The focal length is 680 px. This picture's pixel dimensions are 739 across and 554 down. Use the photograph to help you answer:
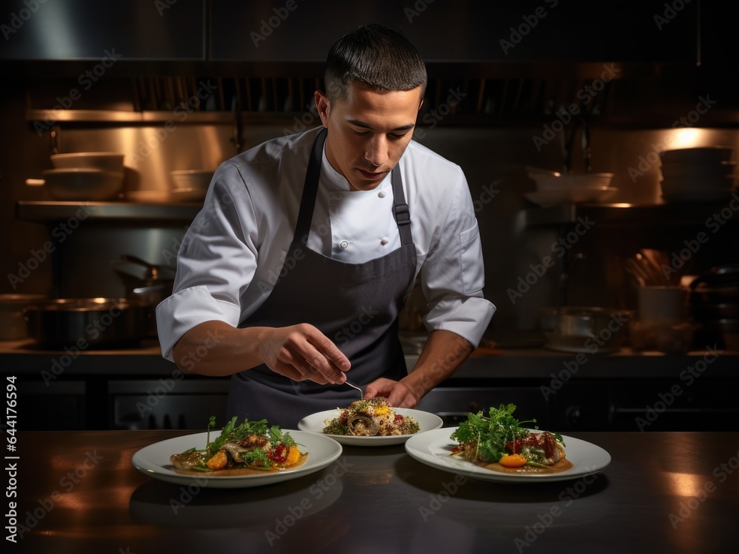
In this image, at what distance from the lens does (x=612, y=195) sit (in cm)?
330

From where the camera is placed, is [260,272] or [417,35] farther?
[417,35]

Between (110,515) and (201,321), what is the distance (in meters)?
0.66

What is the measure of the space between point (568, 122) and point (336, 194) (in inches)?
76.2

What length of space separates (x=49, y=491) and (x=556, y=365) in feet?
6.96

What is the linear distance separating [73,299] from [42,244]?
37 cm

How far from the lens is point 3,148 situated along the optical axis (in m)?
3.47

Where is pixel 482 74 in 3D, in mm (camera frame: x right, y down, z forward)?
(505, -904, 3058)

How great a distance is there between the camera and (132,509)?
101cm

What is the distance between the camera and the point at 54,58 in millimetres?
2929

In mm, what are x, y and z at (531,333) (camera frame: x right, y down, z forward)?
(789, 276, 3335)

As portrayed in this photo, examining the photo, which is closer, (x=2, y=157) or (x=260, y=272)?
(x=260, y=272)

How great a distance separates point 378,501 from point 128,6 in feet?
8.55

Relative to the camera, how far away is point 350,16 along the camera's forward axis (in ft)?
9.52

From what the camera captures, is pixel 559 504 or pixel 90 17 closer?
pixel 559 504

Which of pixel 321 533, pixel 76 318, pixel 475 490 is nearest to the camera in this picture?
pixel 321 533

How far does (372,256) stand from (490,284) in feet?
5.46

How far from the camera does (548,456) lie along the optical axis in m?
1.16

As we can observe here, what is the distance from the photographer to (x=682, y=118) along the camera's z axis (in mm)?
3487

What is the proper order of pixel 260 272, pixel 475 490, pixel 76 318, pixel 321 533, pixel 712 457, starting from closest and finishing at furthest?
pixel 321 533 < pixel 475 490 < pixel 712 457 < pixel 260 272 < pixel 76 318

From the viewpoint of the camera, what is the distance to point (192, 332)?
5.22 ft

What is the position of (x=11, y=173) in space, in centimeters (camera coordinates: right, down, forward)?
(-181, -52, 347)

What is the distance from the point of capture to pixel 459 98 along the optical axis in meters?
3.38
